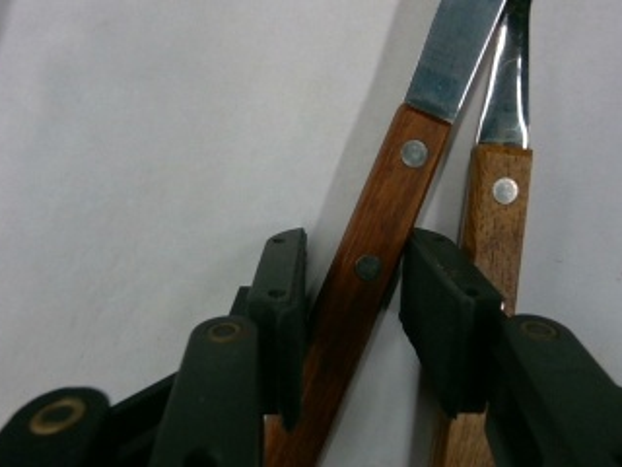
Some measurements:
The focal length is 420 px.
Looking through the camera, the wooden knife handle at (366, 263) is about 10 centimeters away.
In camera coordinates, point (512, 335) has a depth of 7 centimeters.
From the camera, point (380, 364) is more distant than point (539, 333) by 4 centimeters.
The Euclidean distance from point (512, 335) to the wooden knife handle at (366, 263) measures 4 centimeters.
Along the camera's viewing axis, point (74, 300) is 11 centimeters out.
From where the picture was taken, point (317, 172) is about 11 centimeters away.
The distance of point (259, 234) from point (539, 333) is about 7 centimeters.
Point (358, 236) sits 10 centimeters from the camera.
